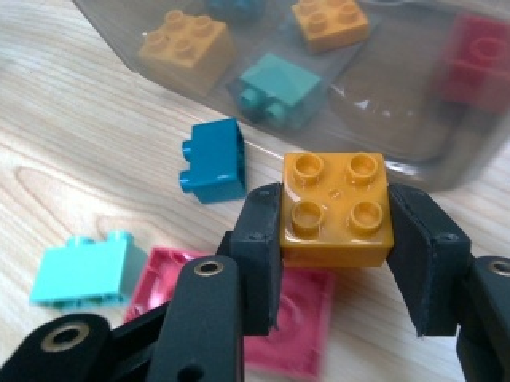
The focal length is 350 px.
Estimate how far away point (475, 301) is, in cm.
6.2
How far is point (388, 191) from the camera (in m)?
0.09
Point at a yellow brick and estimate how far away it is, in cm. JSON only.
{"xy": [333, 220], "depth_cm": 8.5}
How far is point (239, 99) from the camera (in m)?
0.15
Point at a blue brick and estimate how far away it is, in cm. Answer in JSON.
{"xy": [214, 179], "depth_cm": 13.2}
